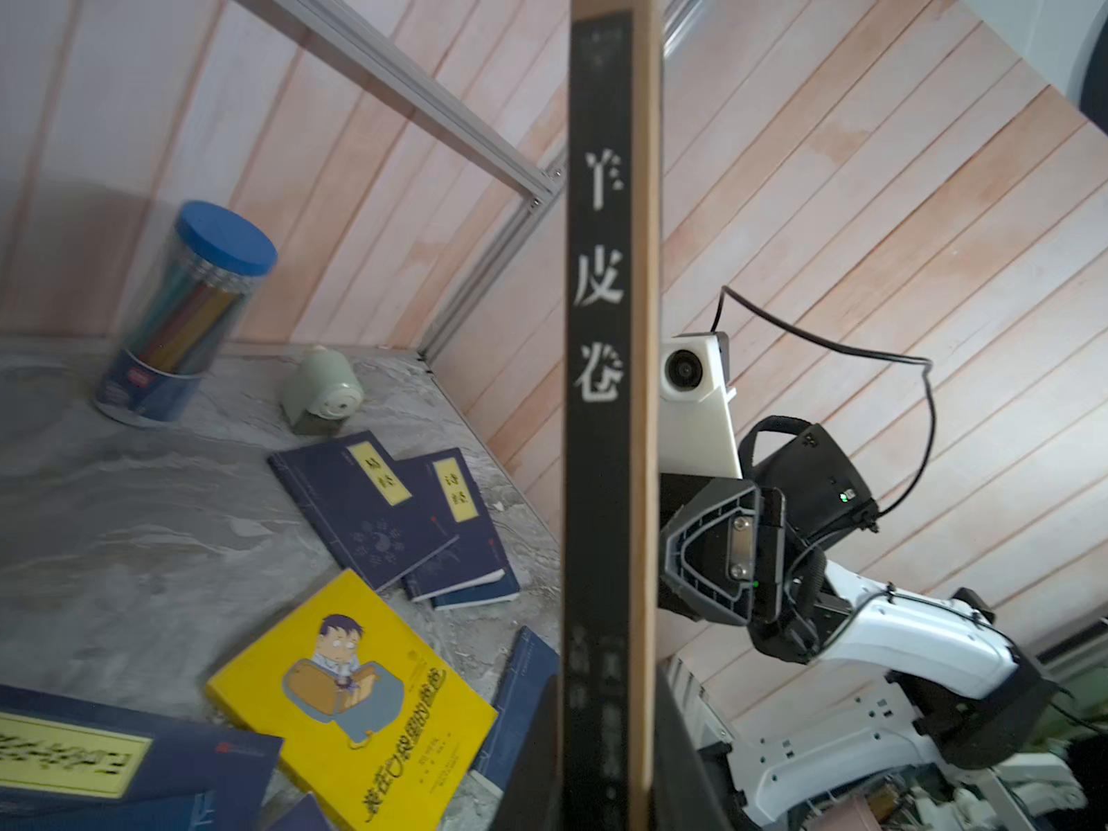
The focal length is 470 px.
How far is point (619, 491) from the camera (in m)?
0.060
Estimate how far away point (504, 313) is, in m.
0.861
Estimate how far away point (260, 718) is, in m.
0.353
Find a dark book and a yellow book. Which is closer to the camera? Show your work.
Dark book: at (382, 526), depth ≈ 53.7 cm
Yellow book: at (341, 682), depth ≈ 40.7 cm
Comparison: 40.7 < 53.7
Closer: yellow book
